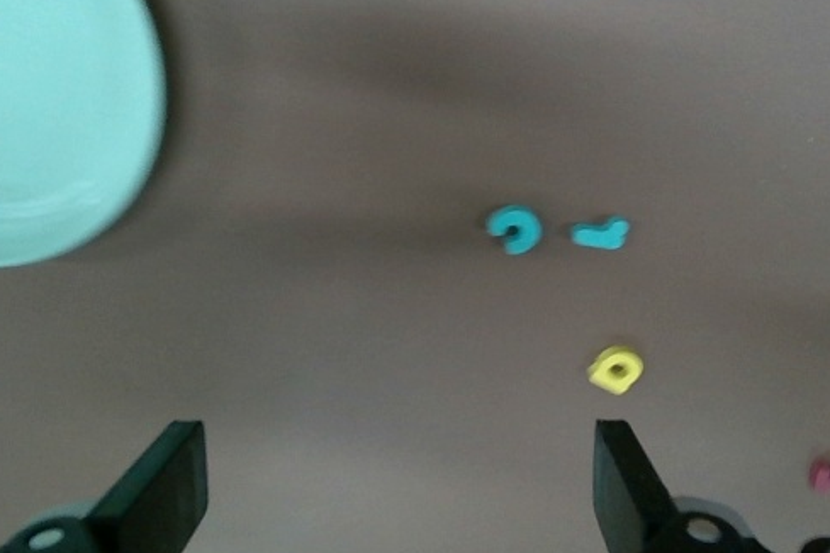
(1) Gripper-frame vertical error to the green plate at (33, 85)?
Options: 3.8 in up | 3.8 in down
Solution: 3.8 in up
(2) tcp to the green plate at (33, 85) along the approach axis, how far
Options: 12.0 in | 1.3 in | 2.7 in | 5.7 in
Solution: 5.7 in
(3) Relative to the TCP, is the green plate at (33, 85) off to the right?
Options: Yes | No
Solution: No
